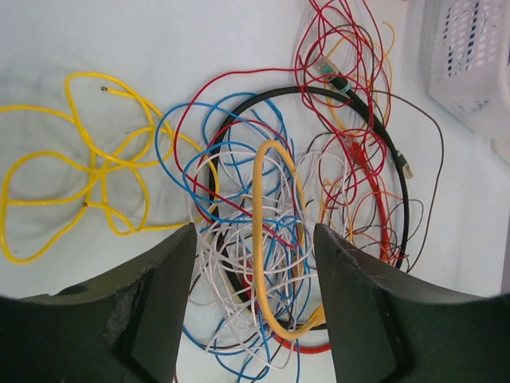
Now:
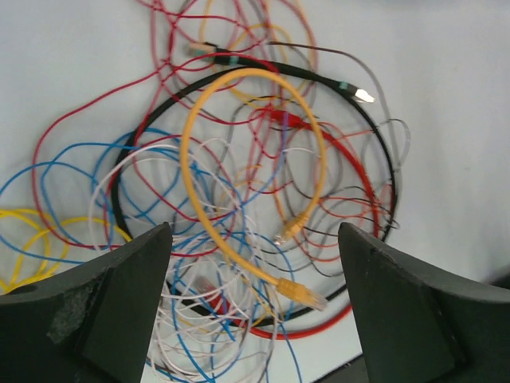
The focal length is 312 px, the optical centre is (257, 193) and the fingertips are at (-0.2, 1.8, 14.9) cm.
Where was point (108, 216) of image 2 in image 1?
[208, 152]
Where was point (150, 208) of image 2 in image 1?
[242, 162]
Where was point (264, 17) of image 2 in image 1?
[374, 75]
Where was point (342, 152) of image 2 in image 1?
[378, 203]
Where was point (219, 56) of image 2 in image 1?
[338, 78]
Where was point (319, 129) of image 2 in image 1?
[372, 177]
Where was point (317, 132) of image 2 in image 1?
[370, 178]
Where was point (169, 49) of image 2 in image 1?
[309, 51]
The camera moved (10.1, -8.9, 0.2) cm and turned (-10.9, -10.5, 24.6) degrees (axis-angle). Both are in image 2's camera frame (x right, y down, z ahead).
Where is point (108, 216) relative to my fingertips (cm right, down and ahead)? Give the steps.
In image 1: (208, 152)
Lens distortion: small
Corrected for the turn = (208, 152) rotated by (10.9, 10.5, -24.6) degrees = (238, 105)
Parallax in x = 238 - 108 = 130 px
Pixels from centre = 238 - 257 = -19 px
Depth = (focal length * move right - pixels from centre * move ahead) / parallax = (312 * 10.1 - (-19) * 0.2) / 130 = (3151.2 - (-3.8)) / 130 = 3155 / 130 = 24.3 cm
Right of the camera = (x - centre x) * depth / focal length = (108 - 257) * 24.3 / 312 = -11.6 cm
Down from the camera = (y - centre y) * depth / focal length = (216 - 193) * 24.3 / 312 = 1.8 cm
From the fingertips = (right, down, depth) - fingertips = (-11.6, 1.8, 24.3) - (-0.2, 1.8, 14.9) = (-11.4, 0.0, 9.4) cm
Would the fingertips close on that exact spot? no
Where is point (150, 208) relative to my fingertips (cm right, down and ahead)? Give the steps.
In image 1: (242, 162)
Lens distortion: small
Corrected for the turn = (242, 162) rotated by (10.9, 10.5, -24.6) degrees = (273, 99)
Parallax in x = 273 - 150 = 123 px
Pixels from centre = 273 - 257 = 16 px
Depth = (focal length * move right - pixels from centre * move ahead) / parallax = (312 * 10.1 - 16 * 0.2) / 123 = (3151.2 - 3.2) / 123 = 3148 / 123 = 25.6 cm
Right of the camera = (x - centre x) * depth / focal length = (150 - 257) * 25.6 / 312 = -8.8 cm
Down from the camera = (y - centre y) * depth / focal length = (208 - 193) * 25.6 / 312 = 1.2 cm
From the fingertips = (right, down, depth) - fingertips = (-8.8, 1.2, 25.6) - (-0.2, 1.8, 14.9) = (-8.6, -0.6, 10.7) cm
Would the fingertips close on that exact spot? no
